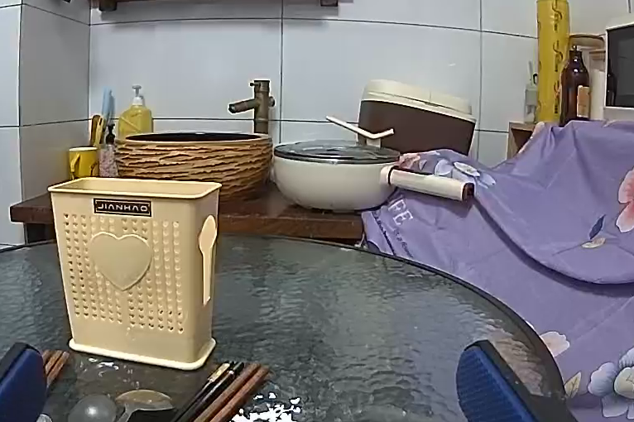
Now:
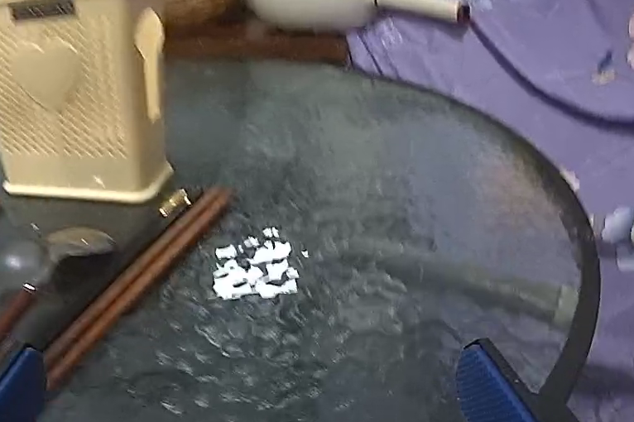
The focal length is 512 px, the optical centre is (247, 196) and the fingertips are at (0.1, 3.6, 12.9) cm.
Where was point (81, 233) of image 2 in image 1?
[147, 393]
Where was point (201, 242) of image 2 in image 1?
[245, 407]
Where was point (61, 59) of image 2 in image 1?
[135, 249]
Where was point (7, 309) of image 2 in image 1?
out of view
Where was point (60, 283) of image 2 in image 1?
out of view
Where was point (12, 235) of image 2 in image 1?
[86, 388]
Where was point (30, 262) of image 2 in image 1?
[105, 413]
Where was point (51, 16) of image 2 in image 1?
[129, 212]
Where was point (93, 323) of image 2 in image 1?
out of view
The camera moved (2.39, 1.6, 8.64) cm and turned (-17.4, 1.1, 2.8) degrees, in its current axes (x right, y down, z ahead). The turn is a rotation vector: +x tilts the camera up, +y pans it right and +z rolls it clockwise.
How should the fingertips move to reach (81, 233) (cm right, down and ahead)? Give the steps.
In image 1: (147, 393)
Lens distortion: significant, but it mostly cancels in the depth
With the camera's turn undone = (147, 393) rotated by (17.4, -1.1, -2.8) degrees = (149, 234)
Parallax in x = 149 − 81 = 68 px
Pixels from centre = 149 − 247 = -98 px
Depth = (focal length × move right − pixels from centre × move ahead) / parallax = (512 × 2.39 − (-98) × 8.64) / 68 = (1223.68 − (-846.72)) / 68 = 2070.4 / 68 = 30.4 cm
Right of the camera ≈ -10.3 cm
Down from the camera ≈ 2.3 cm
Offset = (right, down, depth) − fingertips = (-10.3, 2.3, 30.4) − (0.1, 3.6, 12.9) = (-10.4, -1.3, 17.5) cm
Between the fingers? no
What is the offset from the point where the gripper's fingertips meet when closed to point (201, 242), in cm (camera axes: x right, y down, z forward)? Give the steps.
In image 1: (245, 407)
Lens distortion: significant, but it mostly cancels in the depth
With the camera's turn undone = (245, 407) rotated by (17.4, -1.1, -2.8) degrees = (242, 241)
Parallax in x = 242 − 201 = 41 px
Pixels from centre = 242 − 247 = -5 px
Depth = (focal length × move right − pixels from centre × move ahead) / parallax = (512 × 2.39 − (-5) × 8.64) / 41 = (1223.68 − (-43.2)) / 41 = 1266.88 / 41 = 30.9 cm
Right of the camera = (x − centre x) × depth / focal length = (201 − 247) × 30.9 / 512 = -2.8 cm
Down from the camera = (y − centre y) × depth / focal length = (242 − 196) × 30.9 / 512 = 2.8 cm
Offset = (right, down, depth) − fingertips = (-2.8, 2.8, 30.9) − (0.1, 3.6, 12.9) = (-2.9, -0.8, 18.0) cm
Between the fingers? no
